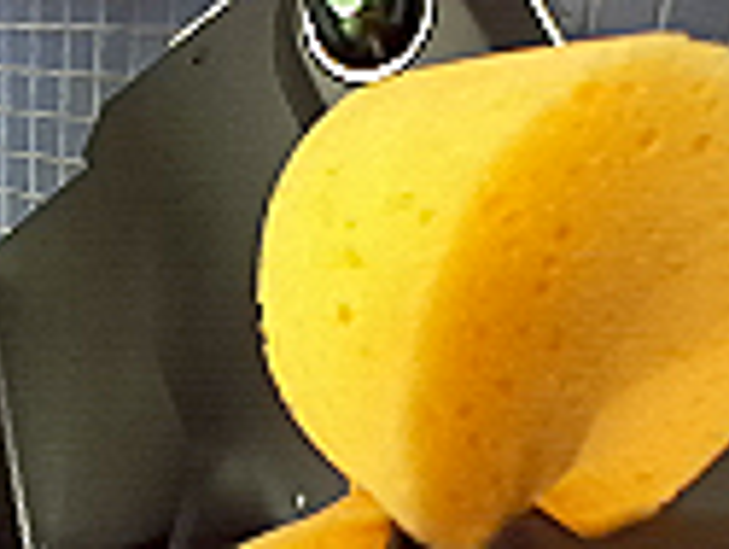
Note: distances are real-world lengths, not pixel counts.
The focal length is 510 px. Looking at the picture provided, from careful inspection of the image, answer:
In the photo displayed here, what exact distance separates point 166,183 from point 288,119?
0.257 feet

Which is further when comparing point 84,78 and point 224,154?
point 84,78

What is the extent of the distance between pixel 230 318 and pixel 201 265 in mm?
31

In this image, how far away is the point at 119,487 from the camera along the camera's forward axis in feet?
1.023

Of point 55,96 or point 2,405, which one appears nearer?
point 2,405

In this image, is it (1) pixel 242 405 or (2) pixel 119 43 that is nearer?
(1) pixel 242 405

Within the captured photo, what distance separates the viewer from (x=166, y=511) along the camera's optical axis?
11.85 inches

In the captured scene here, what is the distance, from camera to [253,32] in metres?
0.230

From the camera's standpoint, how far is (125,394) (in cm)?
31.3

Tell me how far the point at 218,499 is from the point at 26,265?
240 millimetres

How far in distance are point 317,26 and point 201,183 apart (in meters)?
0.096

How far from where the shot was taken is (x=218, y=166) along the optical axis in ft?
0.806

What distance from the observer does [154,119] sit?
25.9 cm

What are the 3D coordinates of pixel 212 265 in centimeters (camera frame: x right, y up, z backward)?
(-7.5, 0.4, -25.3)

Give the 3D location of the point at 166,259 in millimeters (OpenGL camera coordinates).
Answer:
(-103, 8, -265)

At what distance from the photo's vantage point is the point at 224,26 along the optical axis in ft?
0.775

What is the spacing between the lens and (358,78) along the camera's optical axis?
202 mm

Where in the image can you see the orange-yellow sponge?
(539,277)
